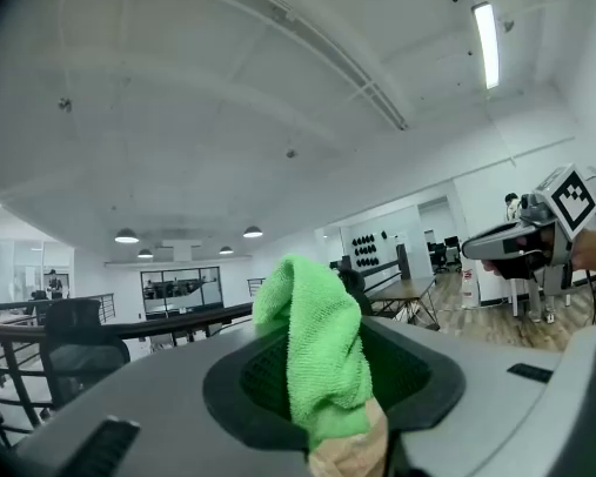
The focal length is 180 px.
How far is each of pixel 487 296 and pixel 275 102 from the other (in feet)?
15.44

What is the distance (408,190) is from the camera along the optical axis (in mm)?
2848

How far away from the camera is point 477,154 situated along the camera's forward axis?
1.81 meters

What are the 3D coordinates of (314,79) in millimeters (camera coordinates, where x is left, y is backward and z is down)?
(-146, -2008, -2292)

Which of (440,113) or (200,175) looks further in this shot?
(200,175)

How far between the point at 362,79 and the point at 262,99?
5.001 feet

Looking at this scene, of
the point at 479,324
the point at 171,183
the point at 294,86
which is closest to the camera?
the point at 479,324

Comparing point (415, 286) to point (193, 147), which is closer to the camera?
point (415, 286)

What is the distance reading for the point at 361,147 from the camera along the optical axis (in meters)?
3.52

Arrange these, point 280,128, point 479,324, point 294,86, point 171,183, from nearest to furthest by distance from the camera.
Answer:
point 479,324
point 294,86
point 280,128
point 171,183

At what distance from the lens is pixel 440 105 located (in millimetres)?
2077

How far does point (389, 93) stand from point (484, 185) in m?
2.16

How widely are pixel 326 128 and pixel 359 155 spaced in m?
1.01

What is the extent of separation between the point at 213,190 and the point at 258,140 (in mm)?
2297

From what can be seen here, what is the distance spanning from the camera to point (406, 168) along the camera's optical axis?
9.302 feet

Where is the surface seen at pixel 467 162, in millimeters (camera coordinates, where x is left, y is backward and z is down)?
(-2762, -1974, -1258)

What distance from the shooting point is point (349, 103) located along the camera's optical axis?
2448mm

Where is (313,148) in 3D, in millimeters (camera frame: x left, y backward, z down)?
(-295, -3682, -2014)

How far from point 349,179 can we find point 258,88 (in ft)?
8.56

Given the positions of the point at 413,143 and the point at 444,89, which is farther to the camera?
the point at 413,143

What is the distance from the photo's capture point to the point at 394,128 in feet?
9.15

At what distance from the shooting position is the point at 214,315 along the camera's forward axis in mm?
1022

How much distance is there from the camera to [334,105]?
249.4cm
